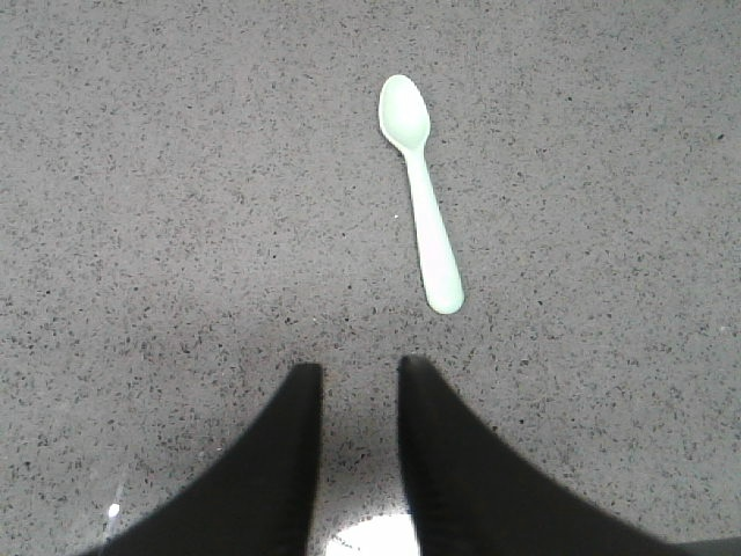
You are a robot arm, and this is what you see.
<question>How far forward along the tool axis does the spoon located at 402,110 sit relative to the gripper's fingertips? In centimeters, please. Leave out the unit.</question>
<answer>27.4</answer>
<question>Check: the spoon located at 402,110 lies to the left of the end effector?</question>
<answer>No</answer>
